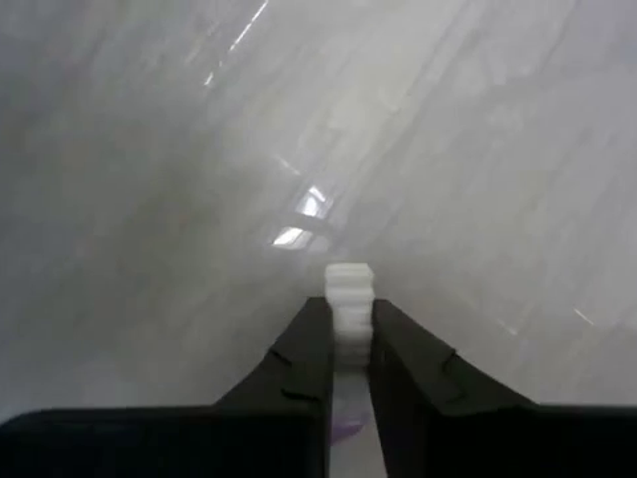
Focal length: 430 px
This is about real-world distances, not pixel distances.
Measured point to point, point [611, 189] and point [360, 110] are 8.3 cm apart.
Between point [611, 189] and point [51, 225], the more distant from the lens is point [611, 189].
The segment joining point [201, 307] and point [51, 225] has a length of 3.6 cm.
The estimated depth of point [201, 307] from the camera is 9.9 cm.
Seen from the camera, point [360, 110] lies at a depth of 10.7 cm.
